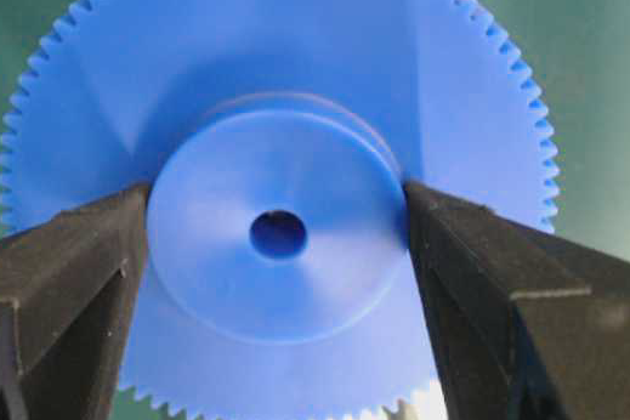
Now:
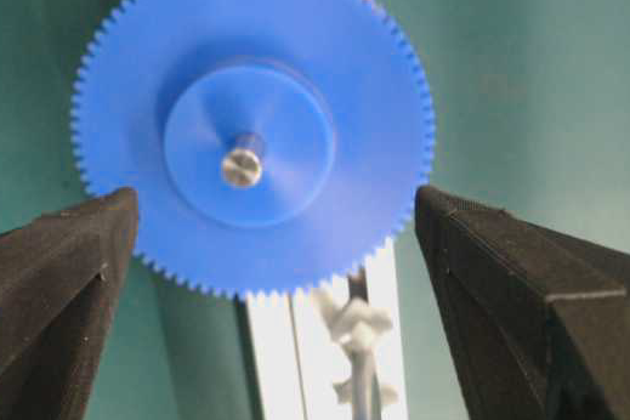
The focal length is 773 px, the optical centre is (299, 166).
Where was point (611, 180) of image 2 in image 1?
out of view
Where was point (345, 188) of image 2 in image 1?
hidden
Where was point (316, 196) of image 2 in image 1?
hidden
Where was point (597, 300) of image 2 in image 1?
on the gripper
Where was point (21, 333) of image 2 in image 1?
on the gripper
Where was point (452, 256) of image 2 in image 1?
on the gripper
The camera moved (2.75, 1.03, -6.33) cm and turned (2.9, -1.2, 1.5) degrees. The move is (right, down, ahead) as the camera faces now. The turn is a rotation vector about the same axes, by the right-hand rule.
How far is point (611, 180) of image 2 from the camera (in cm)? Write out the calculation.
In image 1: out of view, so can't triangulate
Estimated depth ≈ 31.4 cm
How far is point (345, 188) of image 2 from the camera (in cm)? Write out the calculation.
In image 1: hidden, so can't triangulate
Estimated depth ≈ 26.3 cm
